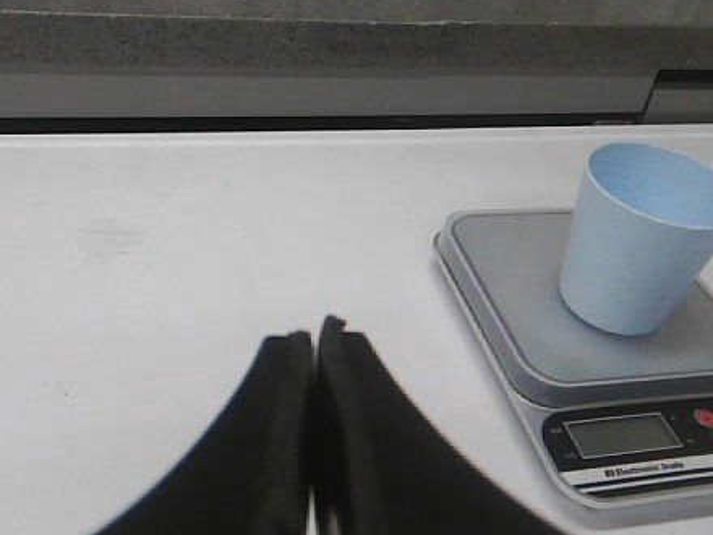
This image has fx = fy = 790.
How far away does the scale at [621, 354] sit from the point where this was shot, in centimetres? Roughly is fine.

About 43 cm.

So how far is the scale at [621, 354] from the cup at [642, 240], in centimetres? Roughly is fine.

About 7 cm.

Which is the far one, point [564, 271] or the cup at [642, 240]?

Point [564, 271].

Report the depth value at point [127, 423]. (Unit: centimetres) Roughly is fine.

About 39 cm.

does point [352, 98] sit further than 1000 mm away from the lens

No.

